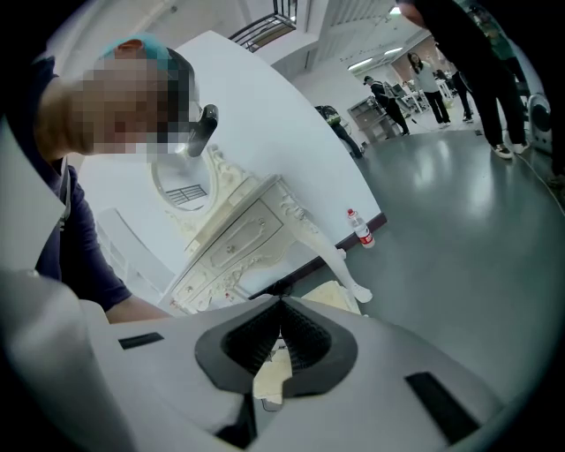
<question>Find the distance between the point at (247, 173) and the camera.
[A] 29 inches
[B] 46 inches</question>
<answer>[A] 29 inches</answer>
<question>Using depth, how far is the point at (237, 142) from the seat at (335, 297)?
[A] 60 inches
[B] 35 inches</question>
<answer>[B] 35 inches</answer>
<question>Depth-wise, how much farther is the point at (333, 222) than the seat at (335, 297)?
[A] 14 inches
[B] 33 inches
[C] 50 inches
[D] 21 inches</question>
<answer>[D] 21 inches</answer>
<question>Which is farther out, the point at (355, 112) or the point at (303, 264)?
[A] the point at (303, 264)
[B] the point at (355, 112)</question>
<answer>[B] the point at (355, 112)</answer>
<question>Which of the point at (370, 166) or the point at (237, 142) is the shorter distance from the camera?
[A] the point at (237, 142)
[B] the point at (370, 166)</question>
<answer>[A] the point at (237, 142)</answer>
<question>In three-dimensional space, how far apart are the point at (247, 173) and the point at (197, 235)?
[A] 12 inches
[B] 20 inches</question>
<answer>[B] 20 inches</answer>
